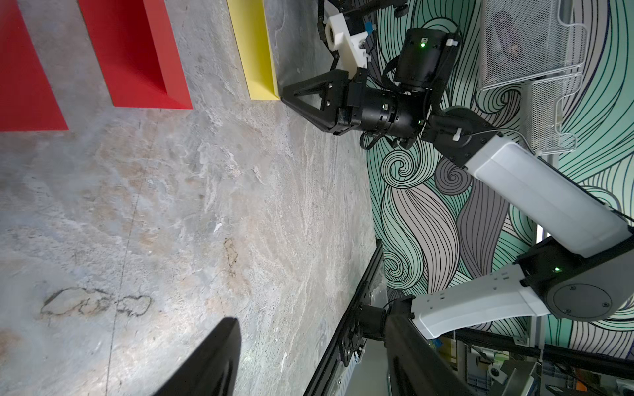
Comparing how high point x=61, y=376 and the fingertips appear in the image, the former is lower.
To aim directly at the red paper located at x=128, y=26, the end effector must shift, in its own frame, up.
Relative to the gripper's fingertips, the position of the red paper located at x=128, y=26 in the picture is higher.
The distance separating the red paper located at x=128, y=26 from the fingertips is 23.2 centimeters.
